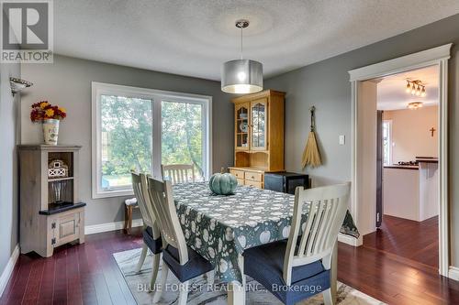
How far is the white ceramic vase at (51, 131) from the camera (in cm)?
310.9
